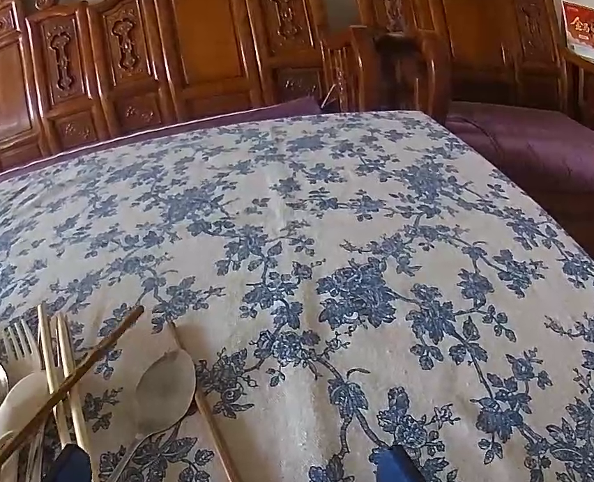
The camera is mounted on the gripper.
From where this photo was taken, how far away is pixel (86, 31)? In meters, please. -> 1.145 meters.
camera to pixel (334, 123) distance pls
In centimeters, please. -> 60.8 centimeters.
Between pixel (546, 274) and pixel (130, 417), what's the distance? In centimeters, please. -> 28.1 centimeters.
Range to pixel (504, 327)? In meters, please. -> 0.226 meters.
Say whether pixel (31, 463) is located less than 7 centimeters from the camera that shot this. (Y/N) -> N.
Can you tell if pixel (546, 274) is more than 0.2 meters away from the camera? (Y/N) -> Y.
